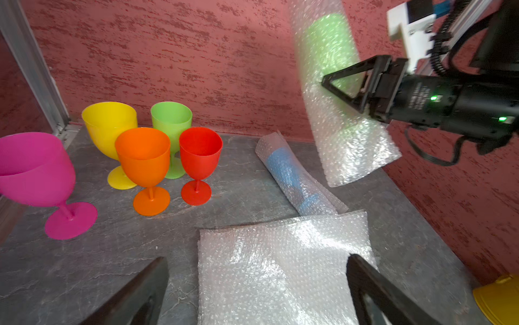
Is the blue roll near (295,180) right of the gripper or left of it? Relative to my fingers, the blue roll near (295,180) is on my right.
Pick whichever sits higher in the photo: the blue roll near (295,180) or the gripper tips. In the photo, the blue roll near (295,180) appears higher than the gripper tips.
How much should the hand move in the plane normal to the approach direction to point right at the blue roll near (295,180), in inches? In gripper coordinates, pointing the fingers straight at the blue roll near (295,180) calls for a shift of 4.1in to the right and 7.3in down.
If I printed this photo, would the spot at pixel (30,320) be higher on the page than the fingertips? No.
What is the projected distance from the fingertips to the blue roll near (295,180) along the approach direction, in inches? Projected onto the approach axis, the distance from the fingertips to the blue roll near (295,180) comes to 14.3in.
